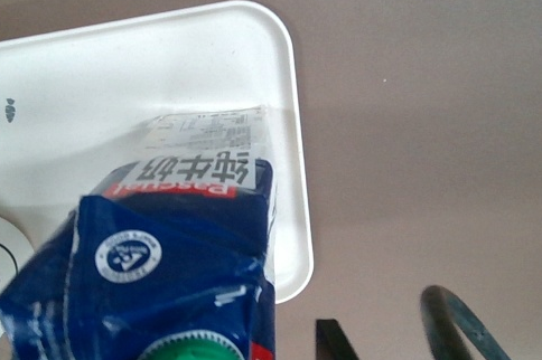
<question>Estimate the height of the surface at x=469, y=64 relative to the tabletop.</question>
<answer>Around 0.000 metres</answer>
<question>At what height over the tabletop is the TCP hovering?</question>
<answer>Around 0.158 metres</answer>
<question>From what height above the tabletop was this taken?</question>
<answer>Around 0.290 metres</answer>
